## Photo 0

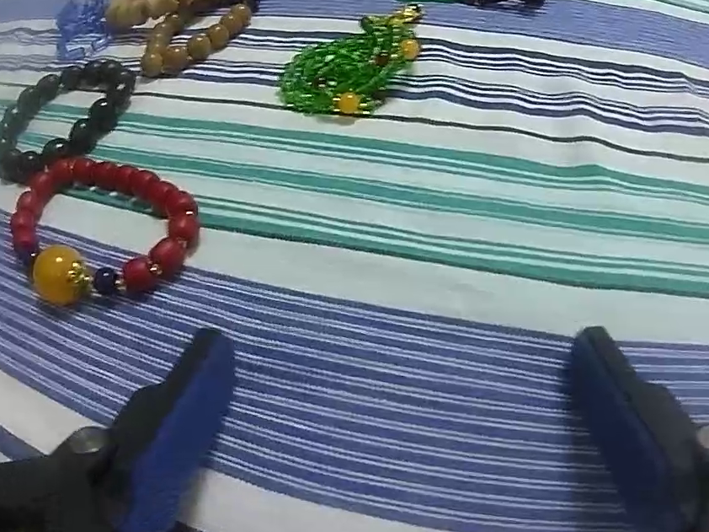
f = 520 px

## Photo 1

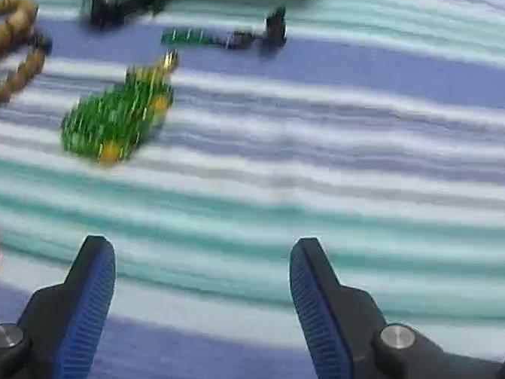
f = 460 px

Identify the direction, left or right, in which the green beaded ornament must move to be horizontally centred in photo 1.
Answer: right
